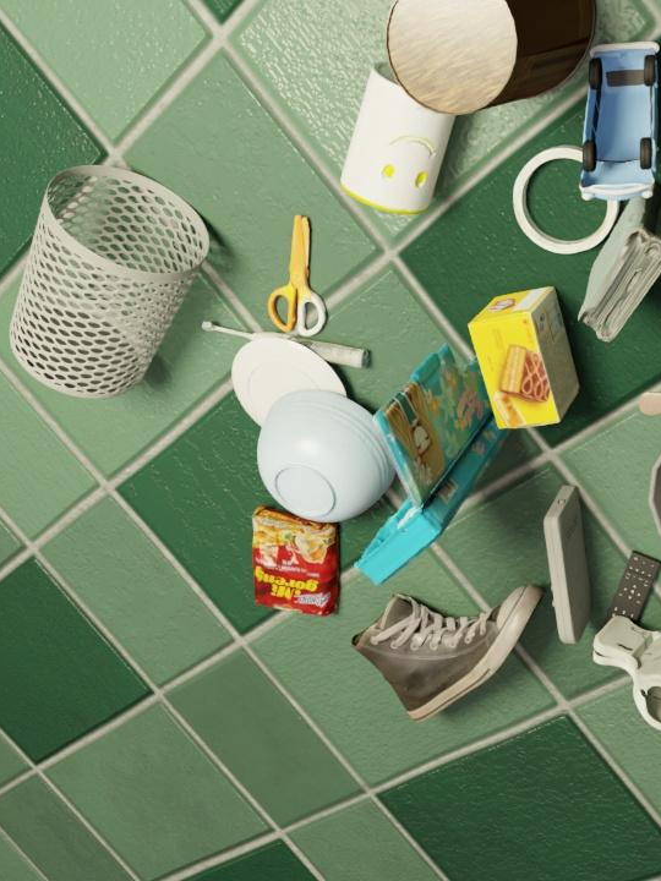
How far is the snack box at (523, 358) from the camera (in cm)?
102.0
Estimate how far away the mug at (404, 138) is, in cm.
97.4
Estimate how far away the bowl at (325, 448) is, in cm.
115.2
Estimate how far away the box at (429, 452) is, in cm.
101.1
